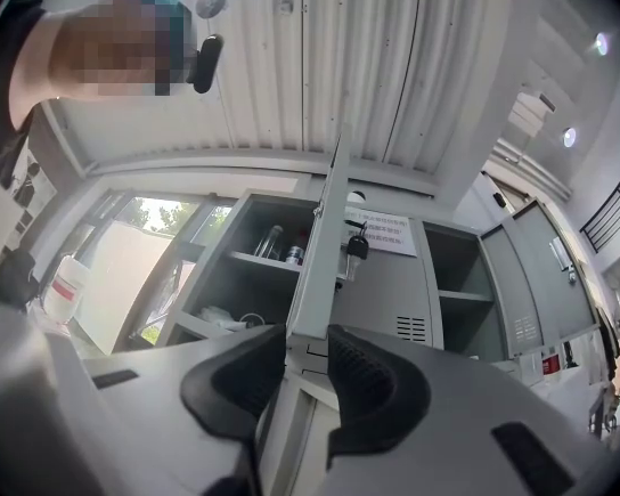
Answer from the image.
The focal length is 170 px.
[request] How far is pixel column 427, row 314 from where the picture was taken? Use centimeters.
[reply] About 34 cm from the camera.
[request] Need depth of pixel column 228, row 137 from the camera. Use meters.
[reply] It's roughly 1.43 m from the lens.
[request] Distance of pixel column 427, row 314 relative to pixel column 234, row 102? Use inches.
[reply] Looks like 74 in.
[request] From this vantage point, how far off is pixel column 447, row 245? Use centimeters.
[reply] Depth: 54 cm.
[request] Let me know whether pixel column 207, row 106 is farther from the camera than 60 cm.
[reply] yep
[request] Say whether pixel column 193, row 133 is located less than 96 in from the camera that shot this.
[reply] yep
